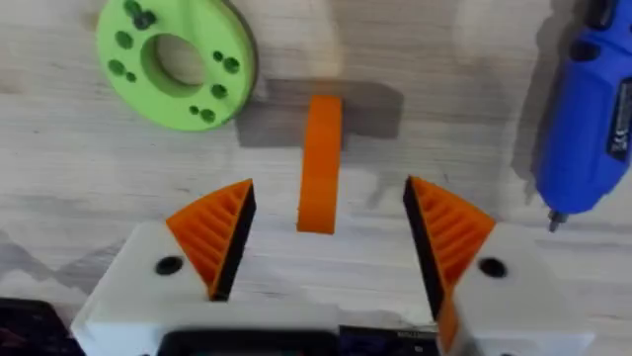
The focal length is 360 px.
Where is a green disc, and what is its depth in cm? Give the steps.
Position in the image: (202, 21)
Opposite edges: (102, 65), (255, 65)
Apparent size = 255 - 102 = 153 px
Physical size ≈ 9.0 cm
Depth = focal length × physical size / apparent size = 360 × 9.0 / 153 = 21.2 cm
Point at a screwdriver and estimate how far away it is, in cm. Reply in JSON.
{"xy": [585, 162], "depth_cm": 20.7}
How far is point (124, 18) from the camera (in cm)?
19.8
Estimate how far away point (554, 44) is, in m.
0.212
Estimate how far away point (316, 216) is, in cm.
18.3
